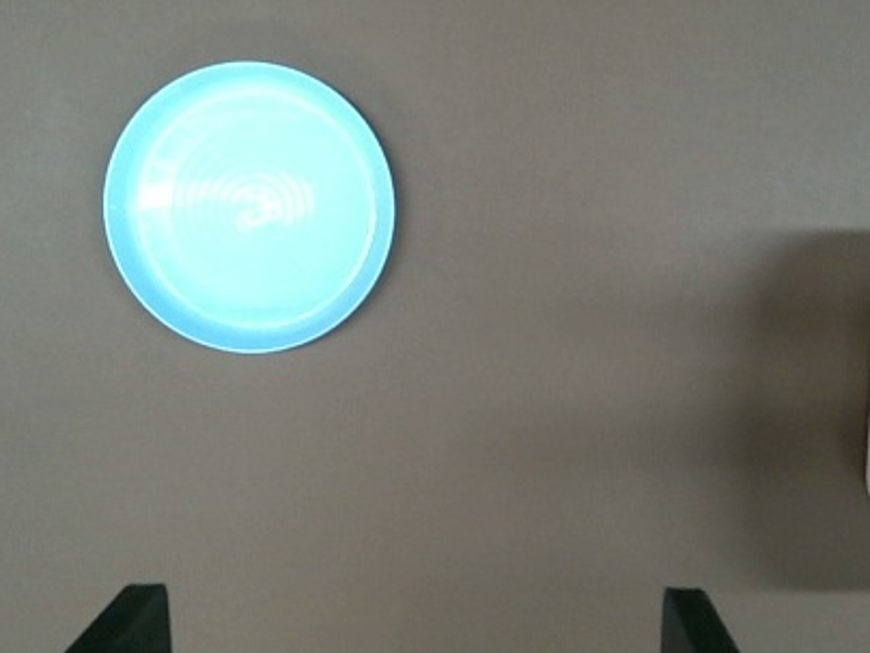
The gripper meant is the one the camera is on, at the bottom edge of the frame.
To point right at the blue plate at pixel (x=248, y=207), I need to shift 13.4 centimetres to the left and 10.1 centimetres up.
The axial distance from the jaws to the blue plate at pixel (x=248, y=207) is 39.4 centimetres.
